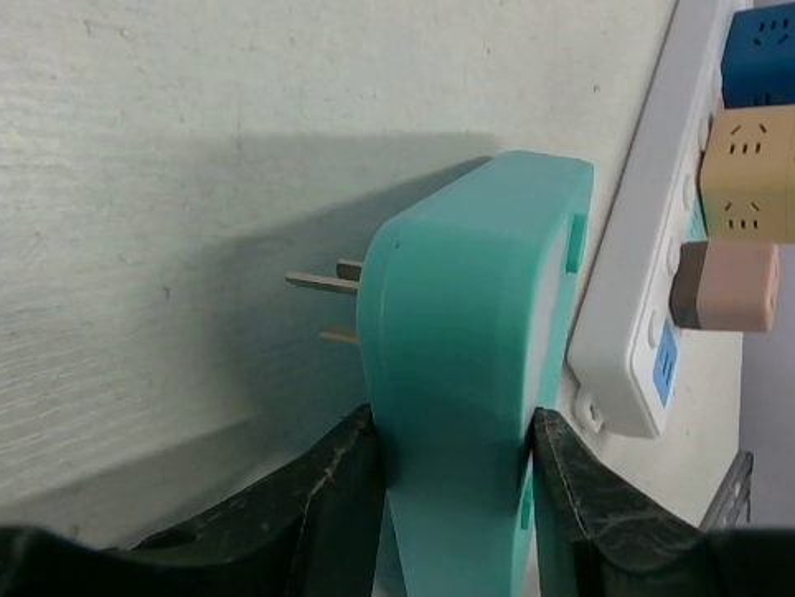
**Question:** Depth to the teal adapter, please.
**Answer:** About 11.2cm.

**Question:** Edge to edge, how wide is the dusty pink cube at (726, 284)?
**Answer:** About 4.7cm.

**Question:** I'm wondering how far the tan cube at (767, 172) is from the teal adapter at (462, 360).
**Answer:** About 28.2cm.

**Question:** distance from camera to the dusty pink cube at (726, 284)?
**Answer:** About 31.1cm.

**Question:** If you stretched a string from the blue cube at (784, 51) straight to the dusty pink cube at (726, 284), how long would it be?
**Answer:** About 15.6cm.

